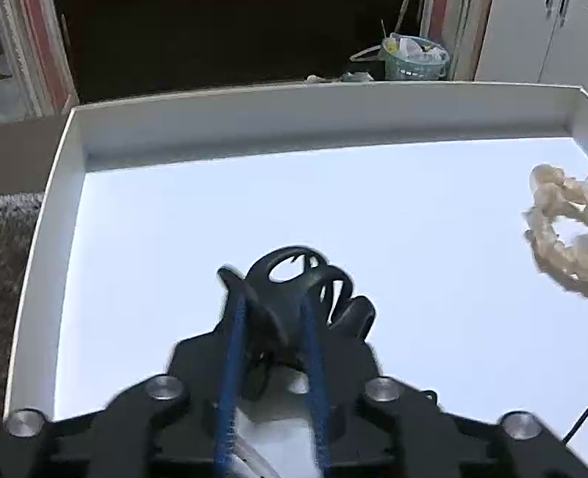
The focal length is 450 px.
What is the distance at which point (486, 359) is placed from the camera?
0.560 feet

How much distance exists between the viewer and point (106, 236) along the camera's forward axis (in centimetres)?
20.1

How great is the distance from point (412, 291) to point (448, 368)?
39 mm

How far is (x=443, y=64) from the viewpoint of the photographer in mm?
1542

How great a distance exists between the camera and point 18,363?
0.123 metres

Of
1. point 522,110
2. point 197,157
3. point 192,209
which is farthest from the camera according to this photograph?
point 522,110

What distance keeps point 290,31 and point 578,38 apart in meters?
1.074

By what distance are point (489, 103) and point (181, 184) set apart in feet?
0.637

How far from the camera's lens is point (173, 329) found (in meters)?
0.173

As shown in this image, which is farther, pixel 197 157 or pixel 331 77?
pixel 331 77

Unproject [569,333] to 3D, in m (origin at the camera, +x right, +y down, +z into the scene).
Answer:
(0.126, 0.046, 0.178)

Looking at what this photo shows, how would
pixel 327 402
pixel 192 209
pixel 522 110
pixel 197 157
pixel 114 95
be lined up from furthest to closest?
pixel 114 95 > pixel 522 110 > pixel 197 157 > pixel 192 209 > pixel 327 402

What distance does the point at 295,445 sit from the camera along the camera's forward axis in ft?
0.481

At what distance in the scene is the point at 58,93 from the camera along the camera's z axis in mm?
1452

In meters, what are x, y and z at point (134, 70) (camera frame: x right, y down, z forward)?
(-0.627, -0.655, 1.625)

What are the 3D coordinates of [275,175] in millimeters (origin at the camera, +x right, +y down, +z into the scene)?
(-10, -33, 235)

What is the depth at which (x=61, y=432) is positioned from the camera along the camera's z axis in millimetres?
72

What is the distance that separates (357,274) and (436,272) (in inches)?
1.46

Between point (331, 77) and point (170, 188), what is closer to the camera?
point (170, 188)

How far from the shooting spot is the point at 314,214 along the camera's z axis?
8.60 inches

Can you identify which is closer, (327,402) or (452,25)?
(327,402)

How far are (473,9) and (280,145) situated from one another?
1.520 metres

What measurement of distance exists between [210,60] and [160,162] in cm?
159.5
